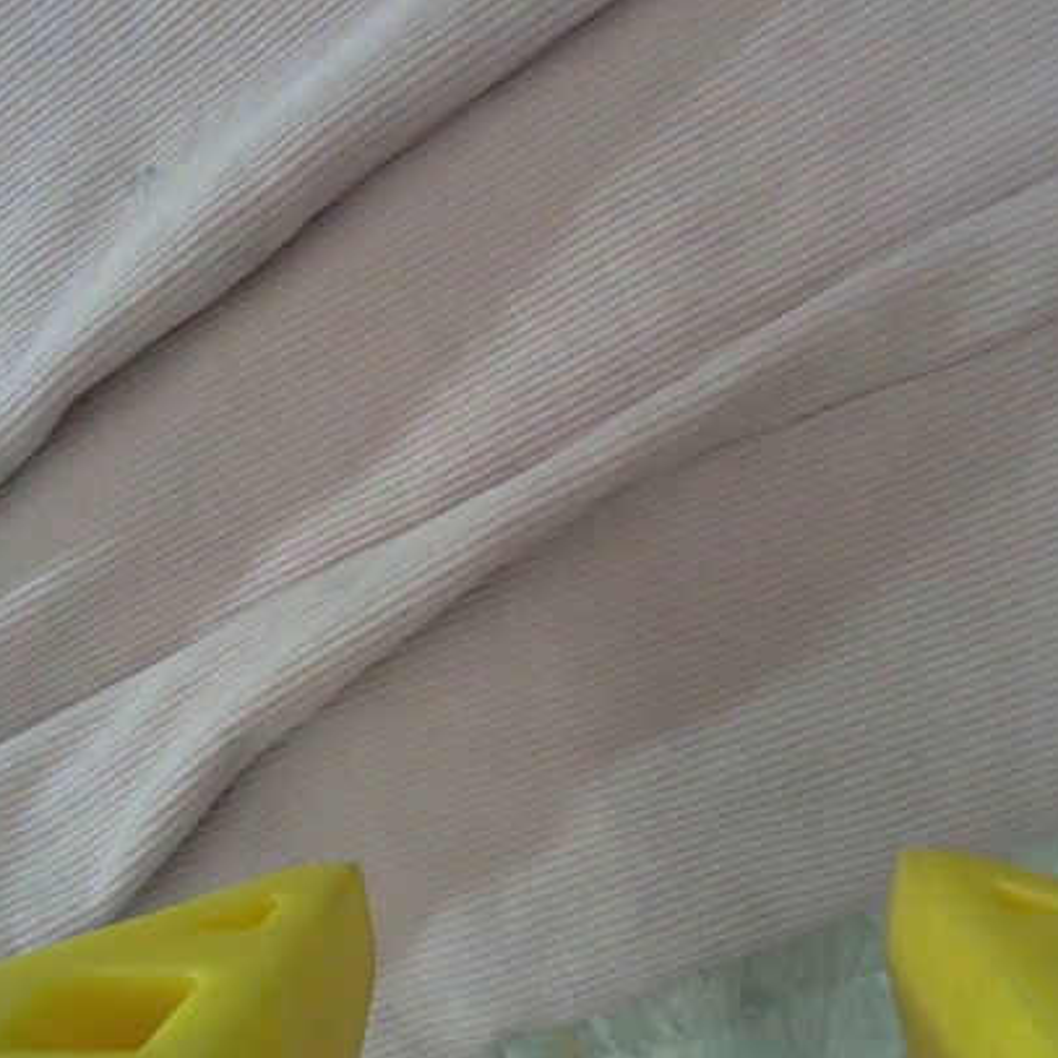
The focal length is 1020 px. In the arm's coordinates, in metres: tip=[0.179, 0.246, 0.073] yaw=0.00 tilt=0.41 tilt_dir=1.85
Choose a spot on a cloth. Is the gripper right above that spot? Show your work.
Cloth: at (611, 415)
Where the gripper would land: (674, 735)
Error right in the picture ≈ -0.008 m
Error up in the picture ≈ 0.048 m
Picture right, in the arm's axes = (cos(yaw), sin(yaw)) = (cos(0.00), sin(0.00)) = (1.000, 0.000)
Picture up, in the arm's axes = (-sin(yaw), cos(yaw)) = (0.000, 1.000)
Move = error right × picture right + error up × picture up = -0.008 × (1.000, 0.000) + 0.048 × (0.000, 1.000) = (-0.008, 0.048) m
New position = tip + move = (0.179, 0.246) + (-0.008, 0.048) = (0.171, 0.294) m
Distance to move = √((-0.008)² + 0.048²) = 0.049 m
Lined up (within 0.02 m)? 0.049 ≥ 0.02, so no
